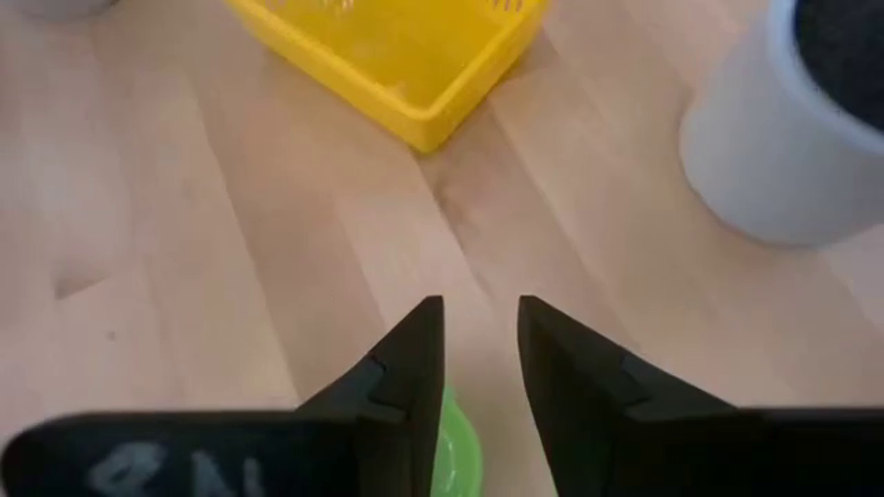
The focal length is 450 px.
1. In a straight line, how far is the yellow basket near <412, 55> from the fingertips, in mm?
approximately 187 millimeters
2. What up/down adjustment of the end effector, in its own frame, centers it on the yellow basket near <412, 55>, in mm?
up by 68 millimeters
